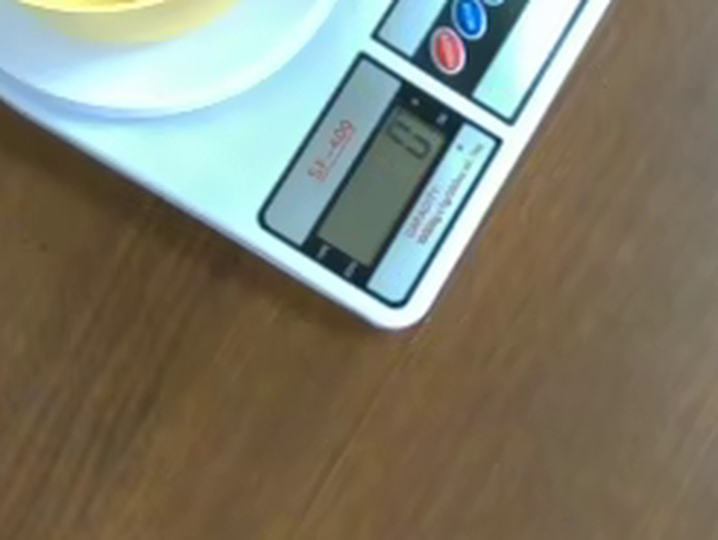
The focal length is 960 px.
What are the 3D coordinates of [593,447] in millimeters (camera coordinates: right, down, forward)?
(78, 59, 313)

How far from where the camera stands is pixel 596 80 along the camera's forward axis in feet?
1.125

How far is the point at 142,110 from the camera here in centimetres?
30.4

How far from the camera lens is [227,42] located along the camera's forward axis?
0.999ft

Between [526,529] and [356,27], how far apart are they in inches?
6.86

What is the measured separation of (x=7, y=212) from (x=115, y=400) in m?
0.076

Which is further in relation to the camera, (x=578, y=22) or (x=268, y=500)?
(x=578, y=22)

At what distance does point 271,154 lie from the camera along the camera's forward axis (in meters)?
0.311

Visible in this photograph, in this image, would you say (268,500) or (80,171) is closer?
(268,500)

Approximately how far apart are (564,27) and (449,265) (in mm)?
92

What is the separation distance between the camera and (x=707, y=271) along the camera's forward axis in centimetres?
32.8

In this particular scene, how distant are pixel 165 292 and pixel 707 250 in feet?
0.611

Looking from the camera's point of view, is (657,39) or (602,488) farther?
(657,39)

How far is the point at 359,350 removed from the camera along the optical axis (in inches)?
12.58

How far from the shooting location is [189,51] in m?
0.303

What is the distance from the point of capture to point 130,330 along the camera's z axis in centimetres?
32.0

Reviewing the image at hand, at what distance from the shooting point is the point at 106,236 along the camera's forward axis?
328 millimetres

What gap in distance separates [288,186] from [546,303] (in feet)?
0.313

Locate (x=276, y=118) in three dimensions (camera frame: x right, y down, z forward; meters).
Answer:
(-0.027, -0.048, 0.313)

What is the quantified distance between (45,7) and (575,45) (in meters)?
0.174

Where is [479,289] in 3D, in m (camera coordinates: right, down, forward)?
(0.041, 0.007, 0.325)
